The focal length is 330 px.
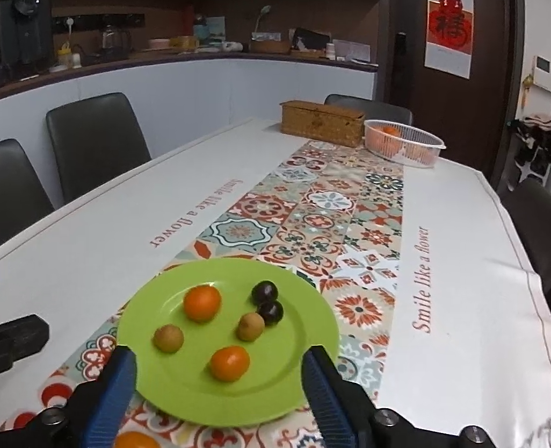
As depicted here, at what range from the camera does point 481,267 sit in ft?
1.573

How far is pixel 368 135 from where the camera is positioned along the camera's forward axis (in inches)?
37.43

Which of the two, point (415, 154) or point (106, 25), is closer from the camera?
point (415, 154)

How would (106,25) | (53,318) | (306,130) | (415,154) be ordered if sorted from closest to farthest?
(53,318)
(415,154)
(306,130)
(106,25)

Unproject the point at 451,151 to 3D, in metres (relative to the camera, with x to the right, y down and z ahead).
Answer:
(1.275, -0.541, 2.105)

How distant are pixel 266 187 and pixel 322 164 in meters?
0.218

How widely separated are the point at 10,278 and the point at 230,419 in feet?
1.221

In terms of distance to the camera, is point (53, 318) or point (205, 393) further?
point (53, 318)

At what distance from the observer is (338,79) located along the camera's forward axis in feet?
5.846

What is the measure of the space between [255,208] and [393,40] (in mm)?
2007

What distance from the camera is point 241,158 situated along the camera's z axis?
0.798 metres

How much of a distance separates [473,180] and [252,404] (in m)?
0.953

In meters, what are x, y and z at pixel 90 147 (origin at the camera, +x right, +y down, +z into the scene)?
(-0.616, -0.280, 0.983)

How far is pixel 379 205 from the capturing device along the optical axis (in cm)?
63.4

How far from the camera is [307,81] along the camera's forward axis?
1844mm

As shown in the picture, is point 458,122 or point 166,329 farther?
point 458,122

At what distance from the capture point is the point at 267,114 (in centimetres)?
201.4

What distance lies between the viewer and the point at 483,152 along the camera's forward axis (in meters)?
1.995

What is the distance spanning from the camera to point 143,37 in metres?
1.677

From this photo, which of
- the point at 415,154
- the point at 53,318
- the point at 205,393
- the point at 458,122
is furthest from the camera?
the point at 458,122

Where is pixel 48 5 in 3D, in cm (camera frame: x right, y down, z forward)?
(-92.2, -102.3, 96.7)

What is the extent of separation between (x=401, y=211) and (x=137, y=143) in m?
0.978

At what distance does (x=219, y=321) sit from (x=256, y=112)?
188.2 cm
